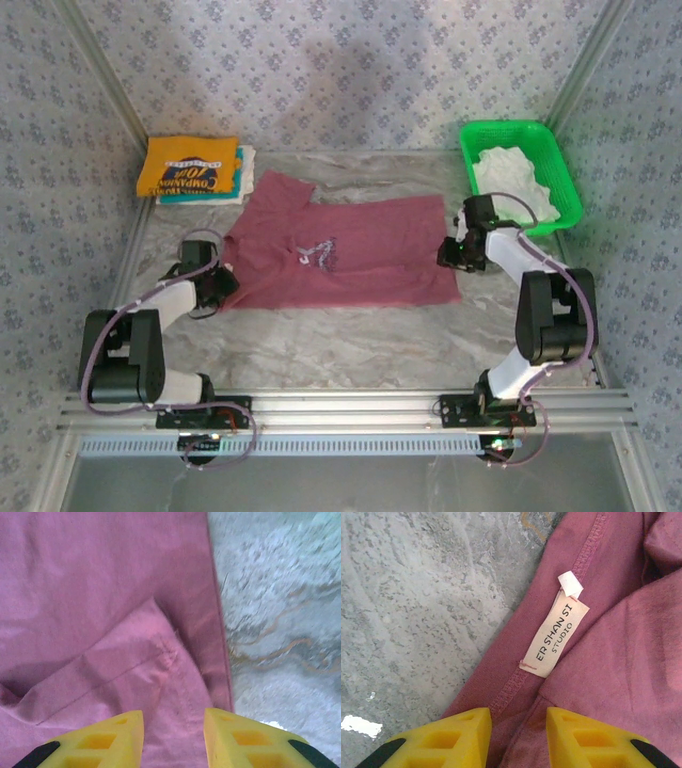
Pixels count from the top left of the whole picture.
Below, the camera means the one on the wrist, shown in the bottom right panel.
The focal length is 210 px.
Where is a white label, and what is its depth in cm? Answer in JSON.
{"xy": [557, 637], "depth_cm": 9.8}
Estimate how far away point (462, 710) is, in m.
0.088
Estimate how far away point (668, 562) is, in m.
0.105
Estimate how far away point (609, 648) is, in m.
0.107
